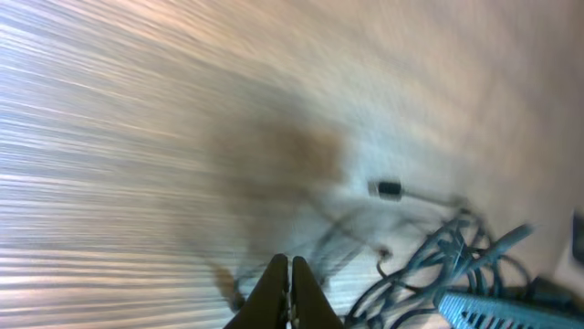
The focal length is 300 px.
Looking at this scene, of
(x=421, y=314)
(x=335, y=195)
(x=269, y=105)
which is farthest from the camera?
(x=421, y=314)

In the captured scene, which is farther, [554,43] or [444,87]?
[554,43]

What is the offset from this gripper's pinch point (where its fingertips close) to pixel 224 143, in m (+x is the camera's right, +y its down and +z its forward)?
(-0.043, -0.047, 0.093)

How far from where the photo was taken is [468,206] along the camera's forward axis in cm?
38.0

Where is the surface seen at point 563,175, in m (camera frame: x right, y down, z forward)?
(0.498, 0.019, 0.539)

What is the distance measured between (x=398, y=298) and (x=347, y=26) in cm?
30.0

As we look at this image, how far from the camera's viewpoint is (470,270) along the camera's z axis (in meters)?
0.214

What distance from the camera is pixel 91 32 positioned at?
0.140 m

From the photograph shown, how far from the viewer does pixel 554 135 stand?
1.543ft

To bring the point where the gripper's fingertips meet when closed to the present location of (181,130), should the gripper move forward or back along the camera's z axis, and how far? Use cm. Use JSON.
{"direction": "forward", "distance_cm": 7.7}

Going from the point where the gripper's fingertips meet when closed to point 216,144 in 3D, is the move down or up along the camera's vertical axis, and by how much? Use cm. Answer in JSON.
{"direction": "up", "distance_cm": 4.7}

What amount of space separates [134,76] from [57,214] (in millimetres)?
82

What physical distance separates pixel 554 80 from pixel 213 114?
1.623 ft

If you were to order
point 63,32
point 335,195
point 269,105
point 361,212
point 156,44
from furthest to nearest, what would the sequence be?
1. point 361,212
2. point 335,195
3. point 269,105
4. point 156,44
5. point 63,32

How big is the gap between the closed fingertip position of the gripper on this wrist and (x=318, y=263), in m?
0.175

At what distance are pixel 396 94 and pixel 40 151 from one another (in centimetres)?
24.9

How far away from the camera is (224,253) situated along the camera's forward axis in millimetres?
209

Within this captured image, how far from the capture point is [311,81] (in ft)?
0.691

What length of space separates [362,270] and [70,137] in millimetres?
265

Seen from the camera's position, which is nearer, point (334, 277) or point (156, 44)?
point (156, 44)

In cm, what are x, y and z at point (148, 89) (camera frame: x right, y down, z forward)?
(-7.8, -4.1, 15.9)

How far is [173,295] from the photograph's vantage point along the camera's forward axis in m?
0.197

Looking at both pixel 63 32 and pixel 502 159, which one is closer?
pixel 63 32

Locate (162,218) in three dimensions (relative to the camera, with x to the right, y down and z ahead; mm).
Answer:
(-79, 33, 180)

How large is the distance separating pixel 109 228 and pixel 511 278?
648mm

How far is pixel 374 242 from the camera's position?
0.296 m

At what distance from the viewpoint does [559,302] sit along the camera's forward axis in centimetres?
18.5
